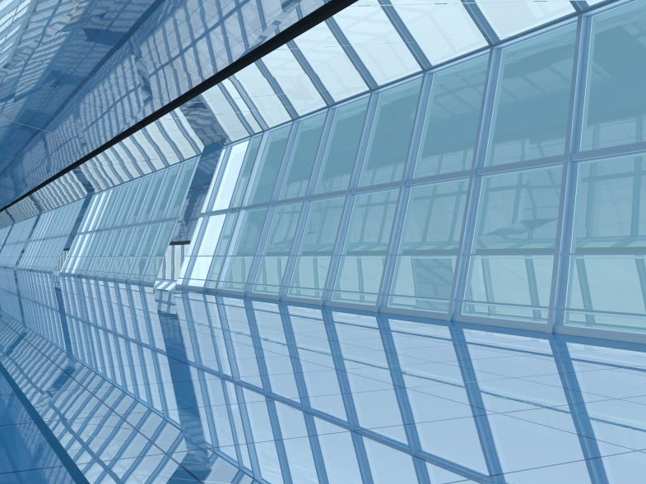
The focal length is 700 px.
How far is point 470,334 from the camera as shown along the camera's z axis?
30.4 ft

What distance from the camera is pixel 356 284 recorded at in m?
39.9

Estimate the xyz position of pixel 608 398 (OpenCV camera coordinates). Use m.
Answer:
(1.88, 0.97, 5.19)

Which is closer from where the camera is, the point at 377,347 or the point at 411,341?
the point at 377,347

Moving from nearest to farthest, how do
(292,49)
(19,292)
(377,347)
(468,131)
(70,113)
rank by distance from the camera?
(377,347) < (292,49) < (70,113) < (19,292) < (468,131)

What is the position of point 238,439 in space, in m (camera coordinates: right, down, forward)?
(-0.43, 0.94, 4.00)

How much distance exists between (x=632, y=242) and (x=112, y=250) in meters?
37.7

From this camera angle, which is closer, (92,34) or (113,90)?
(92,34)

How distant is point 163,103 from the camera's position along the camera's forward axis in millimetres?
12777

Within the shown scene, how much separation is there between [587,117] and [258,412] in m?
50.4

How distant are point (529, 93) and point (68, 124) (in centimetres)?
3932

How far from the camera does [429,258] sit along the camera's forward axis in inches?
1687

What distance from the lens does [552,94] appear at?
49.3 meters

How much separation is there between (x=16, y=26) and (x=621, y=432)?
366 inches

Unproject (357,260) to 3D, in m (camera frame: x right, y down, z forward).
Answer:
(1.86, 0.86, 40.07)

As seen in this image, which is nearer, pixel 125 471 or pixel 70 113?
pixel 125 471

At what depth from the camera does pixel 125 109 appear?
45.0 feet

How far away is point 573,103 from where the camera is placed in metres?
10.0

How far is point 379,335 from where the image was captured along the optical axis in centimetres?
911

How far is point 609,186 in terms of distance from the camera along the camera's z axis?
165 ft

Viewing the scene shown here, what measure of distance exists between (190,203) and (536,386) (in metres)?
17.0

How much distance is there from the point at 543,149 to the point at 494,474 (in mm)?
47830

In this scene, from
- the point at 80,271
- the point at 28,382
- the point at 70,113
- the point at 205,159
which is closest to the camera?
the point at 28,382
